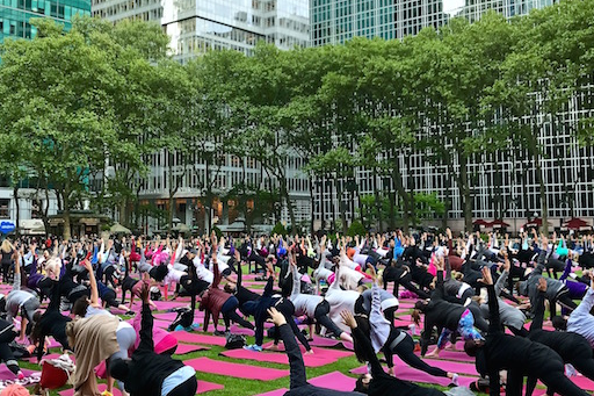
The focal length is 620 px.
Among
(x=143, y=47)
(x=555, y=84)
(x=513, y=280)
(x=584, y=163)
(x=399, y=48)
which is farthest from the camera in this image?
(x=584, y=163)

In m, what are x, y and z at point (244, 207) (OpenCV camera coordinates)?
(-5.71, 1.00, 66.90)

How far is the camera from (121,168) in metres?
48.8

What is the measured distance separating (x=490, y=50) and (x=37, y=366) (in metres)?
35.9

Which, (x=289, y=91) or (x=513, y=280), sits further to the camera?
(x=289, y=91)

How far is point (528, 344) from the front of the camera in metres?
6.84

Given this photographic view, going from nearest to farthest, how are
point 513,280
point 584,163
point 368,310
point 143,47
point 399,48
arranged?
point 368,310 < point 513,280 < point 399,48 < point 143,47 < point 584,163

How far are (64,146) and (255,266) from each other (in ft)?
51.9

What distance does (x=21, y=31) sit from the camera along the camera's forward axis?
7131 centimetres

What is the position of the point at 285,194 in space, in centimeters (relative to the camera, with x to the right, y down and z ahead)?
(-88, -26, 4822)

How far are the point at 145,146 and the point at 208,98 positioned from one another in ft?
20.9

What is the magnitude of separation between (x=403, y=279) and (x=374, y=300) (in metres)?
7.35

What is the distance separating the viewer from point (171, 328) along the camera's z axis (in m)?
13.2

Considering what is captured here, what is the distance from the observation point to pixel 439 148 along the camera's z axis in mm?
44087

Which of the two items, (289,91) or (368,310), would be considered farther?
(289,91)

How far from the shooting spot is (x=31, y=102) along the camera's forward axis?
3660cm

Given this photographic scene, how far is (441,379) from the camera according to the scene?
9.67 metres

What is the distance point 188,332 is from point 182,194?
6297 centimetres

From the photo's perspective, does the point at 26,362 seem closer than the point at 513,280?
Yes

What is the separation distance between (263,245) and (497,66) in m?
18.3

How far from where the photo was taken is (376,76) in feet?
137

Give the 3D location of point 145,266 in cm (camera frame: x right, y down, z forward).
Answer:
(-467, 211, 1901)

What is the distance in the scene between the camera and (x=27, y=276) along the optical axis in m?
15.5
